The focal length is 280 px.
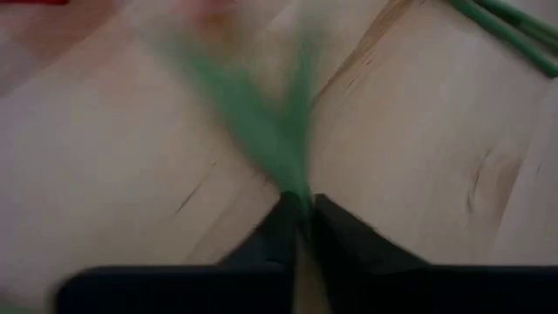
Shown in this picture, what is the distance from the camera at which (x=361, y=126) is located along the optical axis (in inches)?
4.26

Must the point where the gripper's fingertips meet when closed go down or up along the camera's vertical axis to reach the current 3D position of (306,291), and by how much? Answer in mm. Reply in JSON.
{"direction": "down", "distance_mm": 25}

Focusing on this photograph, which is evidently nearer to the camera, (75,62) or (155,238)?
(155,238)

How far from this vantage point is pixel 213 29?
0.122m

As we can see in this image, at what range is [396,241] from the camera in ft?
0.302

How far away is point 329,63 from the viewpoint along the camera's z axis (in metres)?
0.118

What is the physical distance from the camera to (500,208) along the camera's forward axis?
0.319 ft

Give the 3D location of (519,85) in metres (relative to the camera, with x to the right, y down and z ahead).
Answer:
(0.101, -0.031, 0.118)

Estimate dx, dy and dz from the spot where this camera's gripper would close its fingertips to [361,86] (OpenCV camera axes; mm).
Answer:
(23, -49, 5)

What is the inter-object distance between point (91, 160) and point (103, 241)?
0.092 ft

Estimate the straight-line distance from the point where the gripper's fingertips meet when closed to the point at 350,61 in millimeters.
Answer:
64

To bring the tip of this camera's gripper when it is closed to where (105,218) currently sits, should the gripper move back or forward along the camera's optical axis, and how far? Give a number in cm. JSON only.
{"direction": "back", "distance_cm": 1.8}

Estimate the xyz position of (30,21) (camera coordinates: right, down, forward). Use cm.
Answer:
(-10.8, -5.9, 12.1)

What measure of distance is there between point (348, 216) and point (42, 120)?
0.370 feet

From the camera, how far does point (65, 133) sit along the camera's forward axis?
100mm

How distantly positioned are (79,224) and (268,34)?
0.332 feet

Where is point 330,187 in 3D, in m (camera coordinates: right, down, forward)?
(0.017, 0.010, 0.099)

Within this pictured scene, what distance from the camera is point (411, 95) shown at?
0.375 feet

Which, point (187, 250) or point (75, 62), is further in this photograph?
point (75, 62)

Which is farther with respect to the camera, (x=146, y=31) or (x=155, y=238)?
(x=146, y=31)

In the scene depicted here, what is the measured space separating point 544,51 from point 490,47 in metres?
0.022

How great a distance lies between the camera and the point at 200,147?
10.1 centimetres

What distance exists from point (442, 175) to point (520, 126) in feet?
0.136

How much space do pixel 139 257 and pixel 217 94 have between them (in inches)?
2.50

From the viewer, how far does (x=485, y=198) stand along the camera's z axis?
9.8cm
